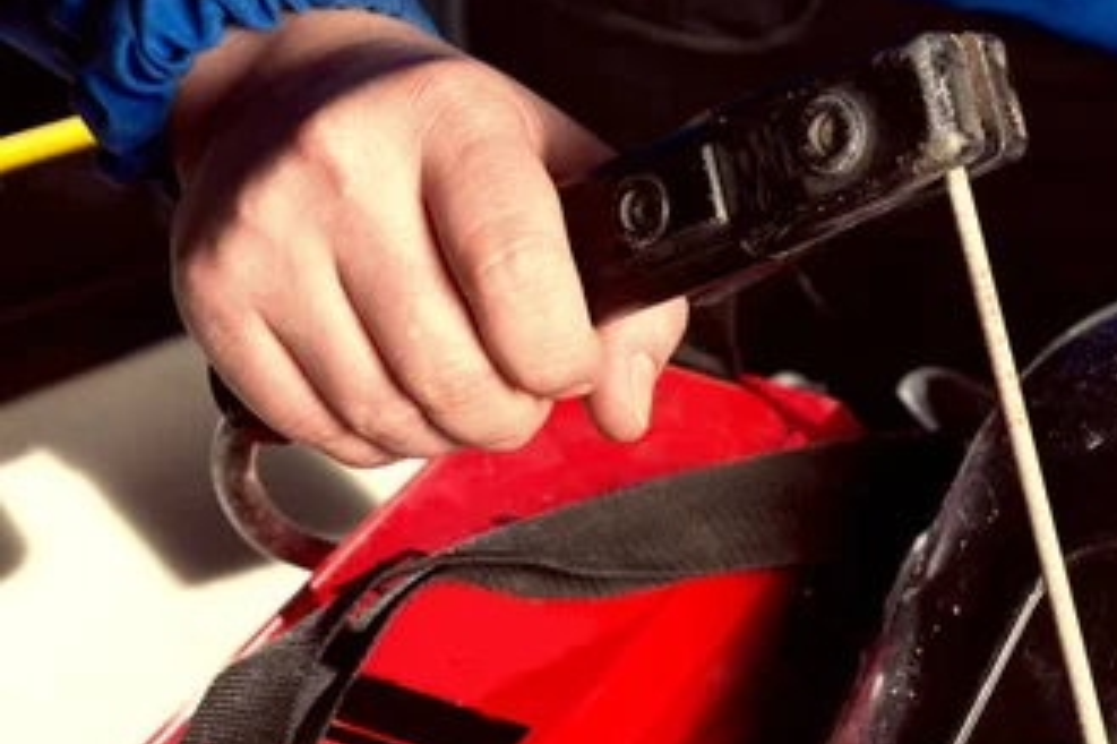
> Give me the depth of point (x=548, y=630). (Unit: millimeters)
876 mm.
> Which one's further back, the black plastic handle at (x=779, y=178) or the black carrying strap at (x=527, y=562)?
The black carrying strap.
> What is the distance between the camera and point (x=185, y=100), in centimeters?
87.8 cm.
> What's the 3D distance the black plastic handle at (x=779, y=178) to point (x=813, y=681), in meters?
0.258 m.
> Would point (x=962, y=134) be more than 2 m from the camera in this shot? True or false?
False.
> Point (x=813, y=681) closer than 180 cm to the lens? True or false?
True.
